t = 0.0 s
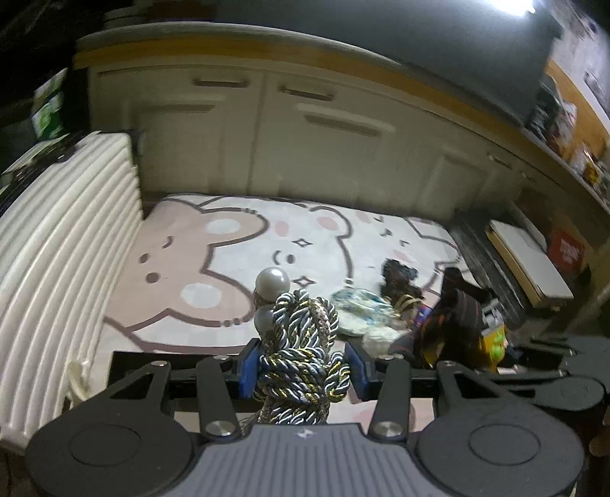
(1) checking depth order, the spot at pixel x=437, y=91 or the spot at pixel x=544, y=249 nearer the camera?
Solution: spot at pixel x=437, y=91
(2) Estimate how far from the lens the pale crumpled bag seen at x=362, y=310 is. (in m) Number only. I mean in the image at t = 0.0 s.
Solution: 0.408
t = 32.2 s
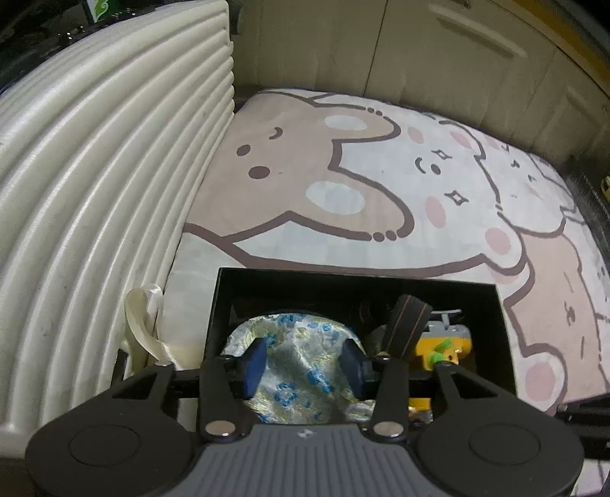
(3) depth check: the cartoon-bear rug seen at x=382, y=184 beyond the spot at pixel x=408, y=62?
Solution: No
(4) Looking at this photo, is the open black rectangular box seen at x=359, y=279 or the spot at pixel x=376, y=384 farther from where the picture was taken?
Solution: open black rectangular box seen at x=359, y=279
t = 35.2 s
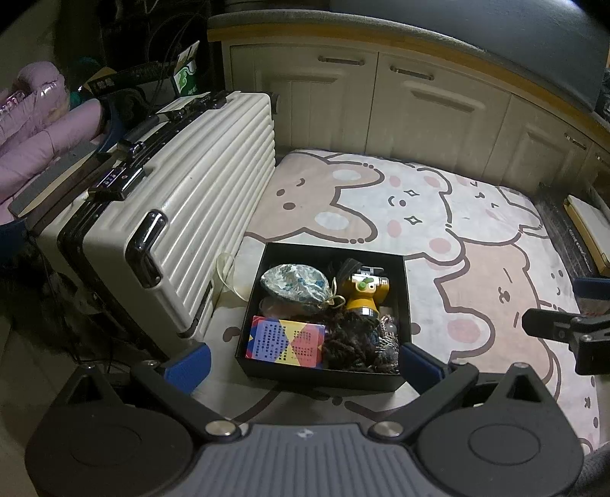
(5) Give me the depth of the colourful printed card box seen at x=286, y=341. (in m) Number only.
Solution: 0.328
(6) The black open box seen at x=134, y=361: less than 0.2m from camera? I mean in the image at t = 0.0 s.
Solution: No
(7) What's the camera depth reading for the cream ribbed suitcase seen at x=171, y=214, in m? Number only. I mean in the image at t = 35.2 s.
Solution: 0.275
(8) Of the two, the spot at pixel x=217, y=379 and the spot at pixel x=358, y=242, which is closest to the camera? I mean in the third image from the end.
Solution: spot at pixel x=217, y=379
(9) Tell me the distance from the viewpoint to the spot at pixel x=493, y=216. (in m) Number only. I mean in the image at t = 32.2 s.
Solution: 0.315
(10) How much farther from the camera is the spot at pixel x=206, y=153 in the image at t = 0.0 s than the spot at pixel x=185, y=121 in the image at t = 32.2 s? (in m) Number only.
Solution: 0.301
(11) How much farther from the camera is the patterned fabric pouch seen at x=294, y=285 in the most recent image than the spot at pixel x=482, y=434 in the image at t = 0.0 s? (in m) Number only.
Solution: 0.304
